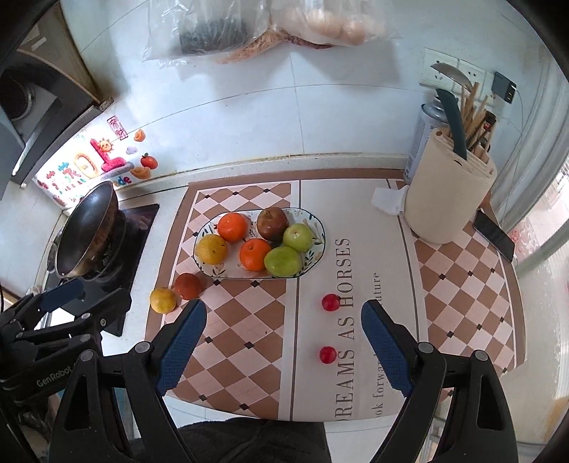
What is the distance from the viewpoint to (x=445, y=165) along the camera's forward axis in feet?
0.877

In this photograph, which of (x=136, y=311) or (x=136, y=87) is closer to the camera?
(x=136, y=87)

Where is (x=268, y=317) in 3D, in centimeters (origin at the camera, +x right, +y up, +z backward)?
(-2.7, -13.9, -38.9)

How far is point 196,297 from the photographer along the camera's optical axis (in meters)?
0.408

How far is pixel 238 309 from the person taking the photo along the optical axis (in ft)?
1.326

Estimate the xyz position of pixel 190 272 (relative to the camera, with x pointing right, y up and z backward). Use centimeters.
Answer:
(-21.0, -6.8, -46.2)

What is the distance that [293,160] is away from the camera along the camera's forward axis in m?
0.531

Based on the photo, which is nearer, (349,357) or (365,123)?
(349,357)

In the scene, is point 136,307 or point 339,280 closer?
point 339,280

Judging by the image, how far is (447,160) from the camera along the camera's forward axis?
25.9 centimetres

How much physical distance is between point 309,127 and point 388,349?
0.487 metres

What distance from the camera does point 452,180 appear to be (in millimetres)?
271

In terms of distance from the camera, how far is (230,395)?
0.320 metres

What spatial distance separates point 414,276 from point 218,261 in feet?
1.285

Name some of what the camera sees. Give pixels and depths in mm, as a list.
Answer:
- yellow fruit (163, 300): 387 mm
- plate (318, 245): 422 mm

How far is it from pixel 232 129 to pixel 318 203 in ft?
0.888

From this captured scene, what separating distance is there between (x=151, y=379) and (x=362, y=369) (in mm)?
358

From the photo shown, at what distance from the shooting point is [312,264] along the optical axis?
1.312ft
